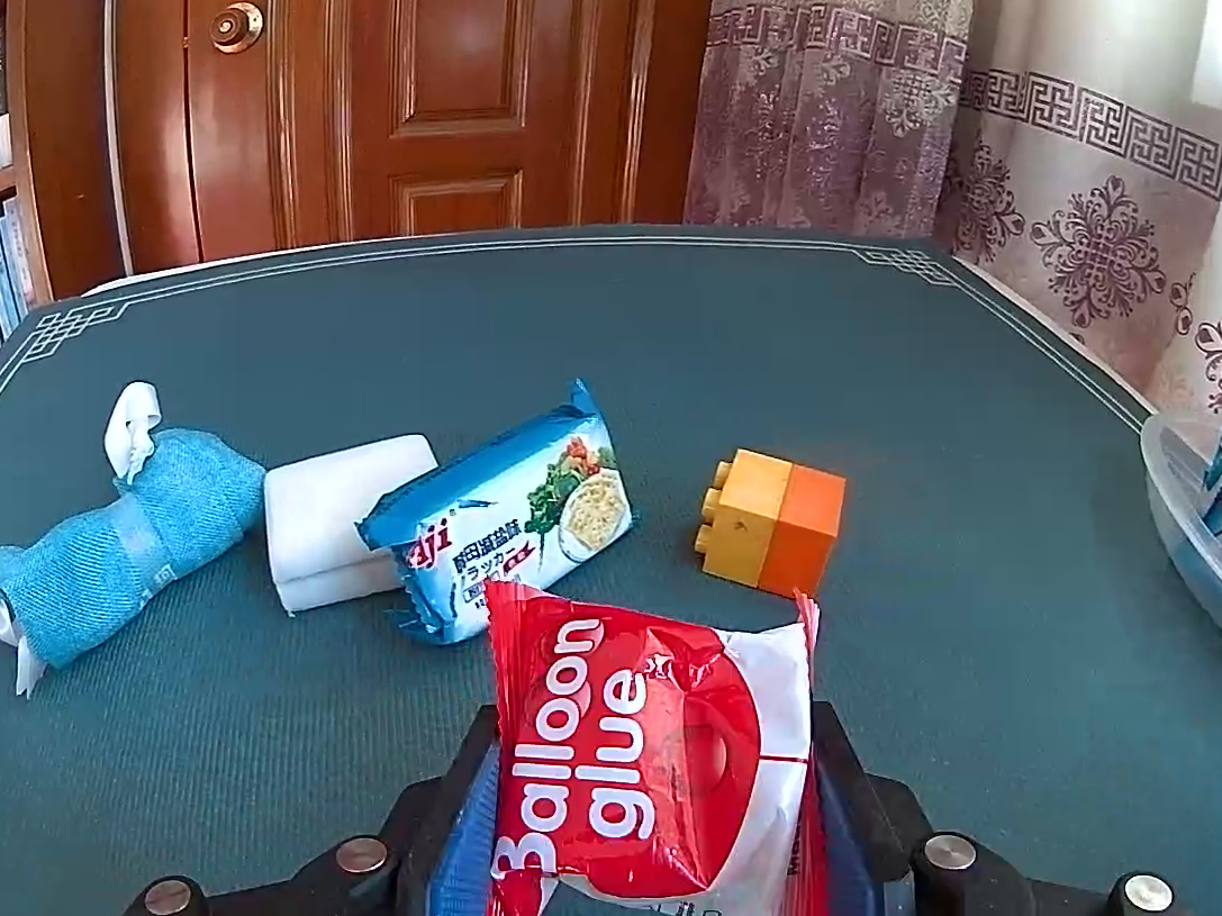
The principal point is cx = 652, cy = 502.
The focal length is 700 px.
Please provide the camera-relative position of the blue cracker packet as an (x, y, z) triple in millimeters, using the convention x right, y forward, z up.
[-42, 189, 4]
